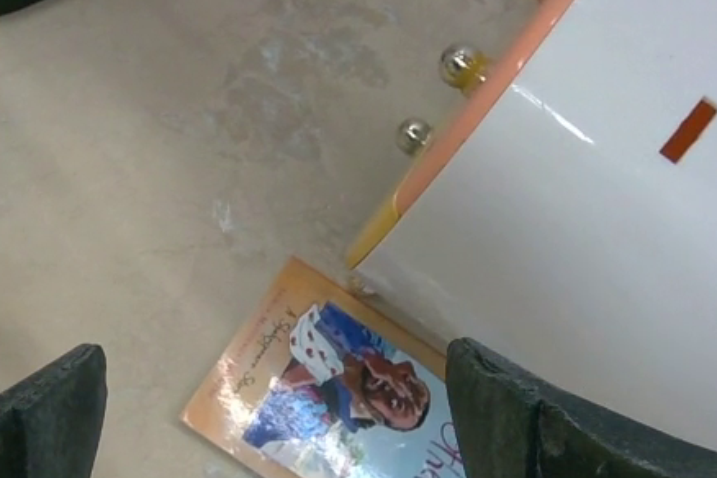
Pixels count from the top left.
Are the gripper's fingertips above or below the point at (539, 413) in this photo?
Above.

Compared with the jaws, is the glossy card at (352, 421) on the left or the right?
Right.

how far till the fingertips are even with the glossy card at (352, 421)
4.1 in.

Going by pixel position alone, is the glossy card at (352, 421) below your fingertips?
Yes.

